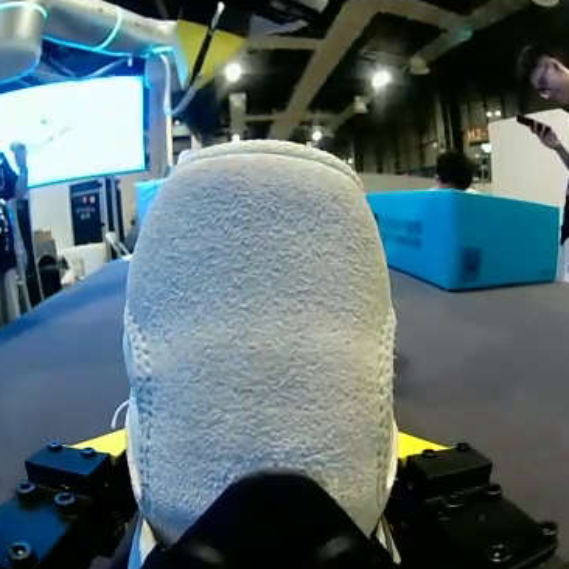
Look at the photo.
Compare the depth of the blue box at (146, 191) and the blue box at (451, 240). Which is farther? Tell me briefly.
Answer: The blue box at (146, 191) is deeper.
